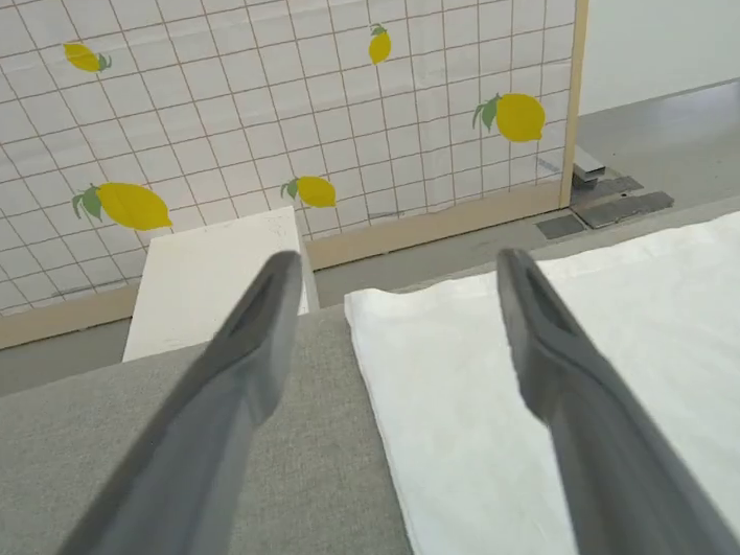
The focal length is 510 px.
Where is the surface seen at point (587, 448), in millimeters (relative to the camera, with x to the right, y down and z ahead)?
(34, 26, 81)

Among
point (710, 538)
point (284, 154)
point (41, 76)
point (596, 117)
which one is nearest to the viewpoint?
point (710, 538)

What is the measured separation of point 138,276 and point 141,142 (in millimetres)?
238

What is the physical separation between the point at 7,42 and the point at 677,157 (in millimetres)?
1127

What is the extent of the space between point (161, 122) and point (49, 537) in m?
0.564

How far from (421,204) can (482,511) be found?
684 millimetres

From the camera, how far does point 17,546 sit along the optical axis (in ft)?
0.761

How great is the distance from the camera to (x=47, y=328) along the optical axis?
0.857 m

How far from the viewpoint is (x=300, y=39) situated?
2.107ft

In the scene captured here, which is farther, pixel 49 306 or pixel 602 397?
pixel 49 306

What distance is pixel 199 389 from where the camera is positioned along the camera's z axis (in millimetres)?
82

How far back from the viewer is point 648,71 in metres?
0.976

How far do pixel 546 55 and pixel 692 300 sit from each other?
0.576 metres

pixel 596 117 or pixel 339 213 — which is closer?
pixel 339 213

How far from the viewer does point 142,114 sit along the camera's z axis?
662mm

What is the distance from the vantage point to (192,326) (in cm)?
64.1

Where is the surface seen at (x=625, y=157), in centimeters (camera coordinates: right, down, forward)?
(52.4, -24.7, 102.7)

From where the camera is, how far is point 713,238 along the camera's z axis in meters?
0.304

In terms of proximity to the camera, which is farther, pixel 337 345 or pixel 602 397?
pixel 337 345

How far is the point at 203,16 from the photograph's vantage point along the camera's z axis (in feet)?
1.970

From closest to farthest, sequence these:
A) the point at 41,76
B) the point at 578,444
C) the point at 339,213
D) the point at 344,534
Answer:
the point at 578,444, the point at 344,534, the point at 41,76, the point at 339,213

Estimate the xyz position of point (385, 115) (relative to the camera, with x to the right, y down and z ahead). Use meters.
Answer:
(0.021, -0.238, 0.735)

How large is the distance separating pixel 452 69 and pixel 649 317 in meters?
0.548
